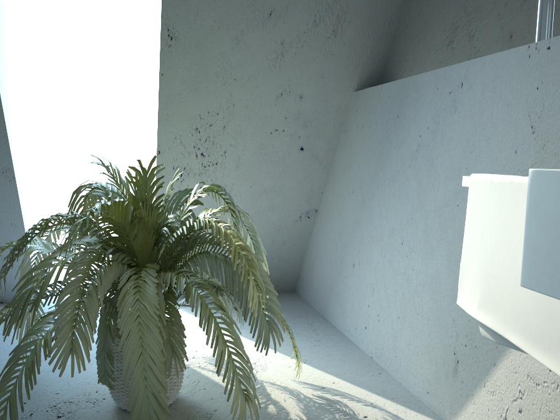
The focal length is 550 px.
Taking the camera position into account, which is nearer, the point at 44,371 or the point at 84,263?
the point at 84,263

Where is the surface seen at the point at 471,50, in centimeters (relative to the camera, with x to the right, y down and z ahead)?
(68, -57, 198)

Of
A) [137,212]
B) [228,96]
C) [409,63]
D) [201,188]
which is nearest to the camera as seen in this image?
[137,212]

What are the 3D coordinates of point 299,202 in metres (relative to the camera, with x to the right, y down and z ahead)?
(0.11, -0.04, 3.16)

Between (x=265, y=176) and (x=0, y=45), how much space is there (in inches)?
54.2

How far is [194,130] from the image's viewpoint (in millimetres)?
2699

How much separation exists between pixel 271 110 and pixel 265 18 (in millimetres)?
466

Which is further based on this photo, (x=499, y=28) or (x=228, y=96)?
(x=228, y=96)

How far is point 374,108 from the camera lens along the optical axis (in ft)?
8.15

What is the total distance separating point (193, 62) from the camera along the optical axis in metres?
2.46

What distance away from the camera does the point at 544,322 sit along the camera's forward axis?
117cm

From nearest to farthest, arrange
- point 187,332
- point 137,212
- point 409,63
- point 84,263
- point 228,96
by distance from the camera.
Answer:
point 84,263
point 137,212
point 409,63
point 228,96
point 187,332

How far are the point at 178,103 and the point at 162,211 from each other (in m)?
0.86

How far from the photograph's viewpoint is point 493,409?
166cm

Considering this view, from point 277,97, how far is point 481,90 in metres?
1.15

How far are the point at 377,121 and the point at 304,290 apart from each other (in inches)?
55.8

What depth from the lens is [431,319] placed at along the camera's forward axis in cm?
201

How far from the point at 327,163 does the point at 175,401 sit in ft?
4.96

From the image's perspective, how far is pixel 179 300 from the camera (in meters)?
3.42

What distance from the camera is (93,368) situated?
91.0 inches

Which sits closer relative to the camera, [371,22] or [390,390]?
[390,390]

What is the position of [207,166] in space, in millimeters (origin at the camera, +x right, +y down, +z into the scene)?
(-375, -223, 2865)

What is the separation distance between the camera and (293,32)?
2449mm
